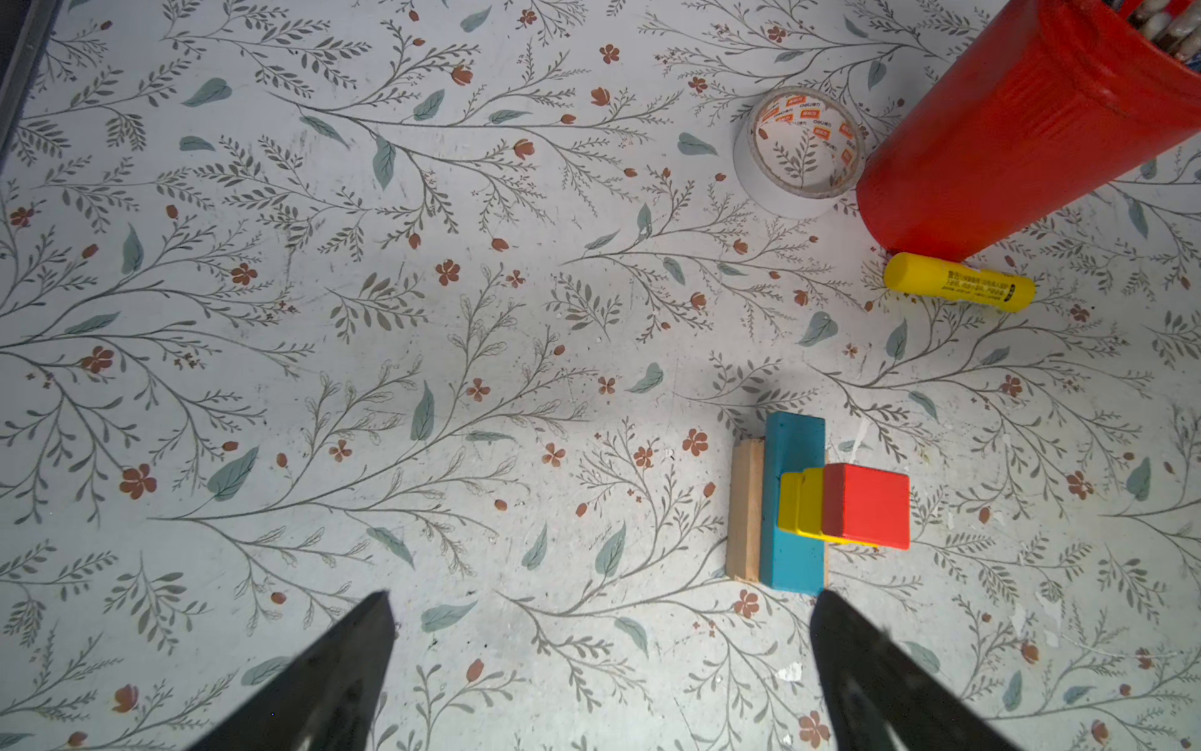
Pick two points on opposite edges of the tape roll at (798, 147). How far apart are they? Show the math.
Actual span ≈ 9.5 cm
Opposite edges: (767, 210), (831, 99)
Span in the image = √((831 - 767)² + (210 - 99)²) = 128 px
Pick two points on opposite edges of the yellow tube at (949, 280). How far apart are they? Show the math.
Actual span ≈ 10.3 cm
Opposite edges: (886, 269), (1034, 295)
Span in the image = √((1034 - 886)² + (295 - 269)²) = 150 px
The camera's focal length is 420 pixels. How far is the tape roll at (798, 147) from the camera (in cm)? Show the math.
Depth = focal length · actual span / span in the image = 420 · 9.5 / 128 = 31.2 cm
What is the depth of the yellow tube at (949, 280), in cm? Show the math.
Depth = focal length · actual span / span in the image = 420 · 10.3 / 150 = 28.8 cm
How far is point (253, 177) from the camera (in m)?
0.289
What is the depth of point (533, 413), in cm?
27.3
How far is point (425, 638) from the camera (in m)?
0.241
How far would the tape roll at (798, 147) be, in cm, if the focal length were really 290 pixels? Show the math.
Depth = focal length · actual span / span in the image = 290 · 9.5 / 128 = 21.5 cm
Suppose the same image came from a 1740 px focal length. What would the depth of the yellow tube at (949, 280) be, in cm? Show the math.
Depth = focal length · actual span / span in the image = 1740 · 10.3 / 150 = 119.5 cm
